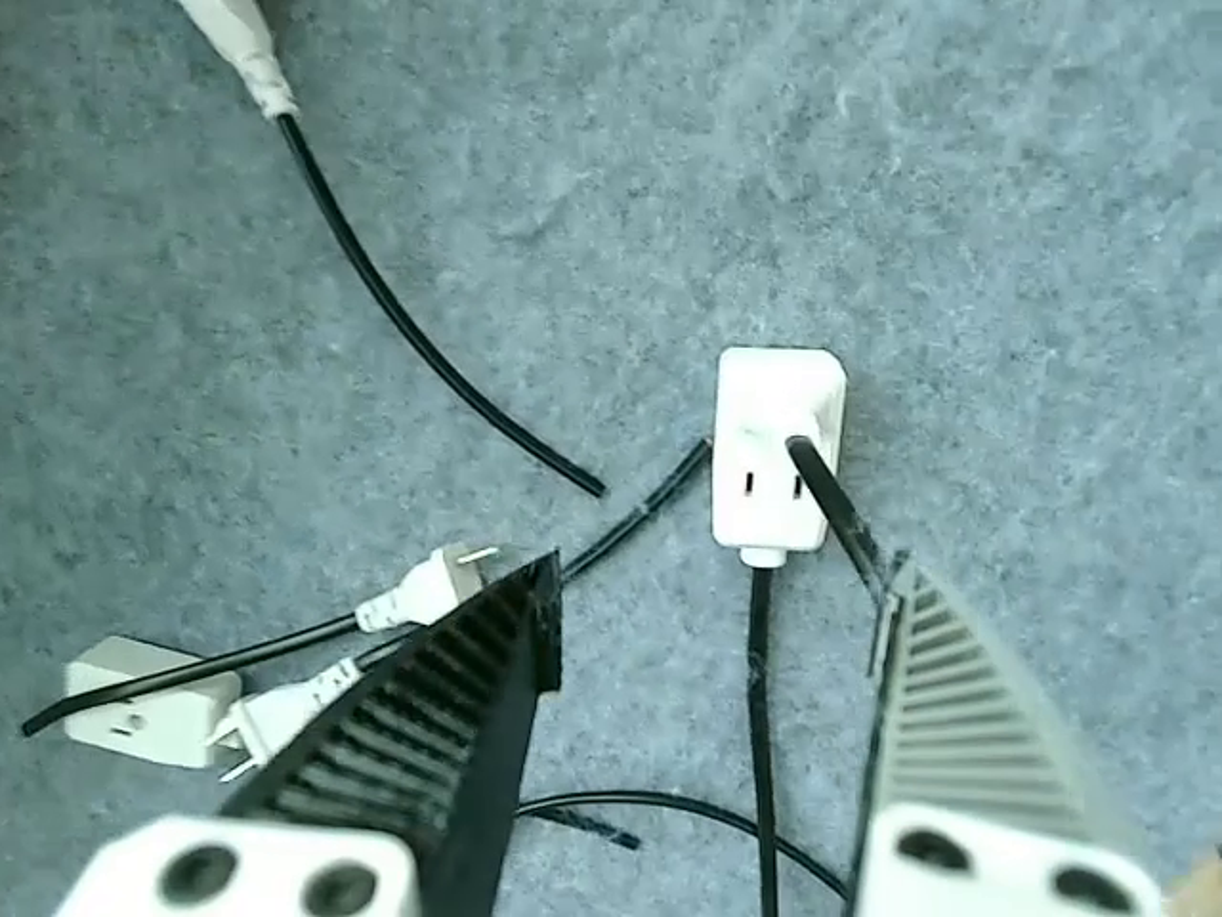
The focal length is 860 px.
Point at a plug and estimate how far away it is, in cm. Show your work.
Position in the image: (778, 392)
Endpoints: (772, 567), (782, 349)
Size in pixels = √((782 − 772)² + (567 − 349)²) = 218 px
Real size ≈ 5.5 cm
Distance = focal length × real size / size in pixels = 860 × 5.5 / 218 = 21.7 cm
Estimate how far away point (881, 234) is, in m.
0.210
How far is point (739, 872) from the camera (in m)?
0.267
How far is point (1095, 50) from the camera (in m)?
0.193
